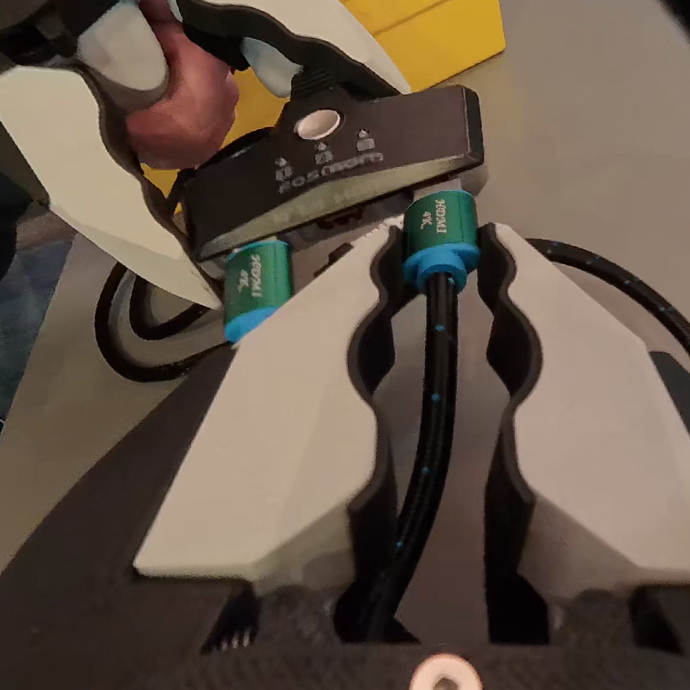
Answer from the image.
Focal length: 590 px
[request] Depth estimate for pixel column 130, row 395, please. Answer in a sentence.
[reply] It's about 0.304 m away.
[request] Depth estimate for pixel column 308, row 0, please. Answer in a sentence.
[reply] It's about 0.191 m away.
[request] Depth estimate for pixel column 42, row 504, please. Answer in a sentence.
[reply] It's about 0.280 m away.
[request] Depth estimate for pixel column 419, row 26, please. Answer in a sentence.
[reply] It's about 0.365 m away.
